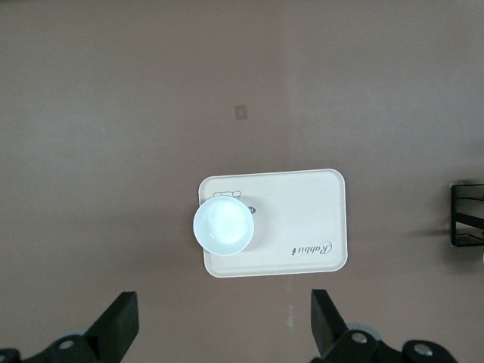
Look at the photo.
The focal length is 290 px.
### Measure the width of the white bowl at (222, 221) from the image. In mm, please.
Maybe 118 millimetres.

